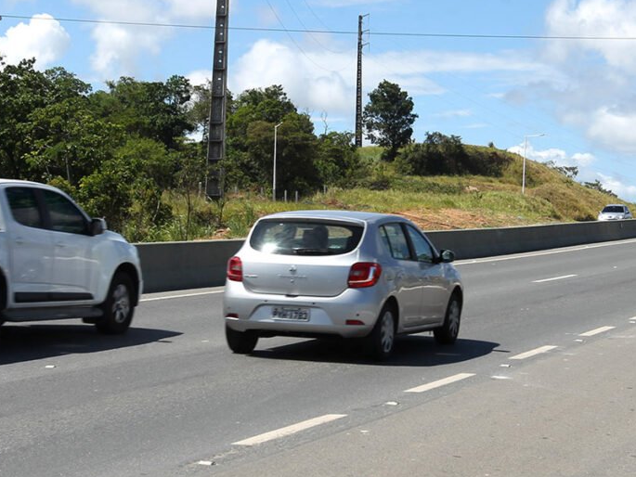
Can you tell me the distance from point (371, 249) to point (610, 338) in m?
4.54

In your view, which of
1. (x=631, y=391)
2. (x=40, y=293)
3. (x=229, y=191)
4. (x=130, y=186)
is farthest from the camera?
(x=229, y=191)

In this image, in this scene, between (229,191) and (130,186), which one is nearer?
(130,186)

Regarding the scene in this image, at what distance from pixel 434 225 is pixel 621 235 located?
8585 millimetres

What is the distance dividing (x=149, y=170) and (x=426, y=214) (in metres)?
14.3

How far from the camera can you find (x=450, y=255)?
529 inches

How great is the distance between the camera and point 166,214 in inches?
1384

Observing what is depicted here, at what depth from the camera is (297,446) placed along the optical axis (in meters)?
7.61

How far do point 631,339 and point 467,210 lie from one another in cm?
4811

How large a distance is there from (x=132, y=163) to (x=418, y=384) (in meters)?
43.1

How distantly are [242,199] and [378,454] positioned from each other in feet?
176

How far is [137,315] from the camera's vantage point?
53.8 feet

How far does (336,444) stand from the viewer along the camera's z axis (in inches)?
305

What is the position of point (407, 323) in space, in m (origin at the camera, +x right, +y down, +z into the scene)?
(0.95, 0.91, 12.55)

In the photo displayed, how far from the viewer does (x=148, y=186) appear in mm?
35972

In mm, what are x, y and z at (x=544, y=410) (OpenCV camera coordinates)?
(1785, 1357, 9272)

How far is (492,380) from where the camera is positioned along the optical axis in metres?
10.9

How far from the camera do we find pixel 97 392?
9702 millimetres

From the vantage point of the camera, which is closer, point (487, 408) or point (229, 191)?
point (487, 408)

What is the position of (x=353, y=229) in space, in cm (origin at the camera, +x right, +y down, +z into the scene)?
(36, -9, 1199)

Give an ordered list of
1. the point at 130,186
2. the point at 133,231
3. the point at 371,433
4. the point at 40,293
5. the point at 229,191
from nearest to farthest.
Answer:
the point at 371,433
the point at 40,293
the point at 133,231
the point at 130,186
the point at 229,191

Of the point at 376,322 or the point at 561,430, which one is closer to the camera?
the point at 561,430

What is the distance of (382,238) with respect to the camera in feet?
40.1
